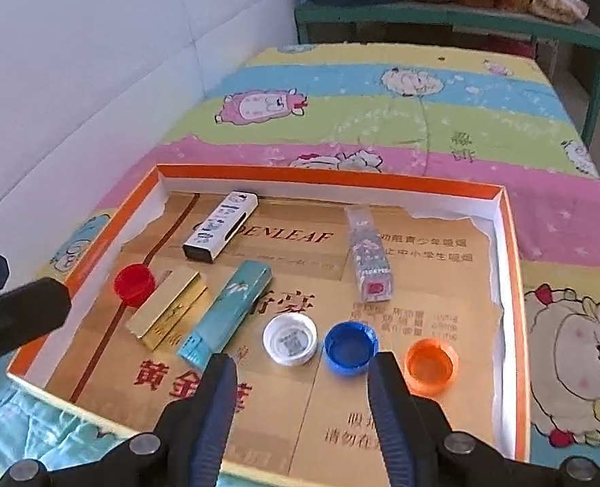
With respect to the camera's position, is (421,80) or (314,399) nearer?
(314,399)

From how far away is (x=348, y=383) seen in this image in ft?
0.733

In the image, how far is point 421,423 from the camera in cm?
8.5

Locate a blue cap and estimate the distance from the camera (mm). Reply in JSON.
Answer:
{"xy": [350, 346], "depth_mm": 232}

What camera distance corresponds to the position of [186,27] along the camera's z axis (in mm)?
514

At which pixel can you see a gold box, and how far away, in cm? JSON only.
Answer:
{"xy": [167, 309], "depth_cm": 25.7}

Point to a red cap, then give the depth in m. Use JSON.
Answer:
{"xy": [133, 283], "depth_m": 0.281}

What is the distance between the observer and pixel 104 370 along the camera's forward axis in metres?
0.246

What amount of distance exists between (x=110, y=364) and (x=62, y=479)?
20.1 cm

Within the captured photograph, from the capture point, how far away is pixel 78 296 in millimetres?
277

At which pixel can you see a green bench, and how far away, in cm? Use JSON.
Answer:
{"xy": [452, 17], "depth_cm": 83.8}

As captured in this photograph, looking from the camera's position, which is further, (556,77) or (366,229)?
(556,77)

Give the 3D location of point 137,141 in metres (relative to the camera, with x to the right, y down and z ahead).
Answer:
(-0.193, -0.122, 0.457)

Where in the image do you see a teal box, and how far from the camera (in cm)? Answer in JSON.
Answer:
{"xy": [228, 312], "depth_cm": 25.3}

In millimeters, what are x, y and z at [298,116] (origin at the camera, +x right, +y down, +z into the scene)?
(-2, -150, 474)

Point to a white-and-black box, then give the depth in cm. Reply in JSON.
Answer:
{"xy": [220, 225], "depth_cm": 31.3}

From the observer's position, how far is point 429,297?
10.06 inches

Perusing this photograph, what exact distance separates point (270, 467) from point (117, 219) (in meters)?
0.229

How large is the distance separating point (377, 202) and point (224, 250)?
126mm

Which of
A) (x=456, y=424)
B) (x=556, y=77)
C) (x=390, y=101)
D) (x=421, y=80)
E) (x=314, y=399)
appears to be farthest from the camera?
(x=556, y=77)

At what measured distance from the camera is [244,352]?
0.245 m

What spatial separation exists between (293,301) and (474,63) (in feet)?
1.728

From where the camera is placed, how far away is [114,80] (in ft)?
1.319
